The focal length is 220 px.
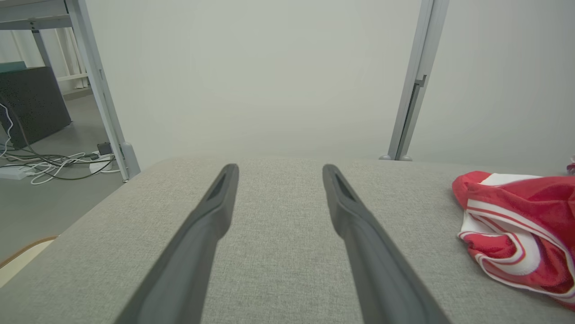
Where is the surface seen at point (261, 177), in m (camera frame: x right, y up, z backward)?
(-0.045, -0.037, -0.382)

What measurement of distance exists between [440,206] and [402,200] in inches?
1.99

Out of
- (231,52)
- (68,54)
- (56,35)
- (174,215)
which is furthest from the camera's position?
(68,54)

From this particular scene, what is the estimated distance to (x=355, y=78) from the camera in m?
0.641

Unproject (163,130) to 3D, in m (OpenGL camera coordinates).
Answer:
(-0.450, 0.096, -0.789)

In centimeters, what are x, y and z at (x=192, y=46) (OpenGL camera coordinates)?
(-28.5, 33.0, -64.7)

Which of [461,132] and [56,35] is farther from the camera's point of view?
[56,35]

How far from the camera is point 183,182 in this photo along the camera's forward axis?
377 mm

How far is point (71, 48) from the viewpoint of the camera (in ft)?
8.251

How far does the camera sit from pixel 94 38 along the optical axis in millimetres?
663

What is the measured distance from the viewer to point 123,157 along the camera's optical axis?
88.8cm

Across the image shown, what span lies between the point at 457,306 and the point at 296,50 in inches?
24.82

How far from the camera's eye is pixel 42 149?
1305 mm

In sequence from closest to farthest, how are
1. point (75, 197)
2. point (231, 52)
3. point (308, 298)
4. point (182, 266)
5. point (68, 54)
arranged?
point (182, 266)
point (308, 298)
point (231, 52)
point (75, 197)
point (68, 54)

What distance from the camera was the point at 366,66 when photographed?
624mm

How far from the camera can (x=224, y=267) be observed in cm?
22.7

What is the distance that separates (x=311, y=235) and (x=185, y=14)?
685 millimetres

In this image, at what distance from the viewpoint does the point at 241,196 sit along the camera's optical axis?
0.331 meters

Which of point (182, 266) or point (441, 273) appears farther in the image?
point (441, 273)

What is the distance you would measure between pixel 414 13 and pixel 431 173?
0.436m

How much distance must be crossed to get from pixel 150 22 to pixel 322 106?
1.869ft

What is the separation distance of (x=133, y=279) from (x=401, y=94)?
72.8 centimetres

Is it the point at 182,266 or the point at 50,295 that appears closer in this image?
the point at 182,266
